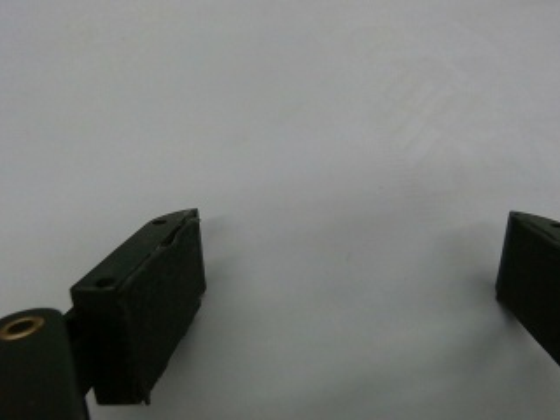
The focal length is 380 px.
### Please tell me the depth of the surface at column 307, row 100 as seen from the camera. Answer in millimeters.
136 millimeters or so.

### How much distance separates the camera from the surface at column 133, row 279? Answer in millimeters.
Roughly 63 millimeters.

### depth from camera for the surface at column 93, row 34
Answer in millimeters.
The depth is 162 millimeters.

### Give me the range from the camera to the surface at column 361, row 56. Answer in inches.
It's about 5.7 inches away.

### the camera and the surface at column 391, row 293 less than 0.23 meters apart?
yes

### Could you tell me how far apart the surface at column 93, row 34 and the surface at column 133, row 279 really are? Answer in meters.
roughly 0.140 meters

